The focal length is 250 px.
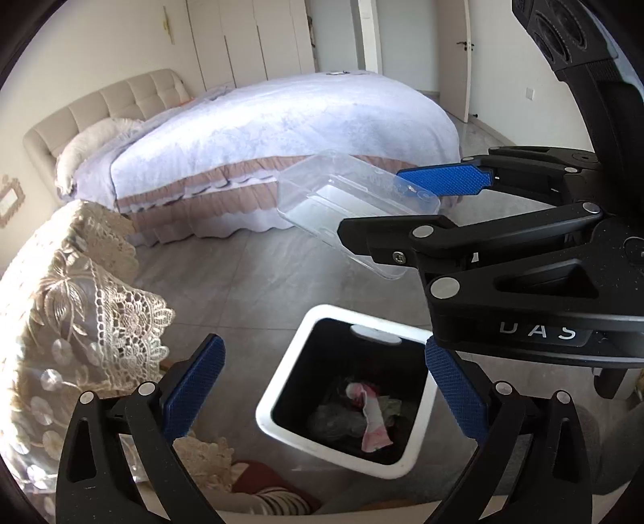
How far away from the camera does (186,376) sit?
7.4 cm

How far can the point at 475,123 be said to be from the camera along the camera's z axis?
1.902 m

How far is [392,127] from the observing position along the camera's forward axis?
1.956 feet

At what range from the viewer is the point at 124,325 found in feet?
0.619

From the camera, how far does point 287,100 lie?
0.630 metres

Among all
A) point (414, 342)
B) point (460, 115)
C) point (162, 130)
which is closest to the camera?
point (414, 342)

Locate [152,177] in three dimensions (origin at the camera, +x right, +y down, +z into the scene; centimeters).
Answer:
(-66.7, -36.2, 74.9)

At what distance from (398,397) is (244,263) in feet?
2.226

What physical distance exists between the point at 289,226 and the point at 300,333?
654 millimetres

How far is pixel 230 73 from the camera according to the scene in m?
2.264

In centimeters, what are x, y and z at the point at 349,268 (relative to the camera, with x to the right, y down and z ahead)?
(8.2, -0.5, 79.6)

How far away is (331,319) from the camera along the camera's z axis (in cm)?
35.9

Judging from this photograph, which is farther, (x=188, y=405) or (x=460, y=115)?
(x=460, y=115)

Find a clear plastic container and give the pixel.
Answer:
(342, 202)

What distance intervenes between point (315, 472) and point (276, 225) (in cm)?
82.1

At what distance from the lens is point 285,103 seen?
0.619m

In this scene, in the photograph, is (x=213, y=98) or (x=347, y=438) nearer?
(x=347, y=438)

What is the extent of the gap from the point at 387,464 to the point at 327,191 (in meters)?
0.286

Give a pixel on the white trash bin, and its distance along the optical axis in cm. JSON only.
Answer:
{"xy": [282, 433], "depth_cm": 24.8}
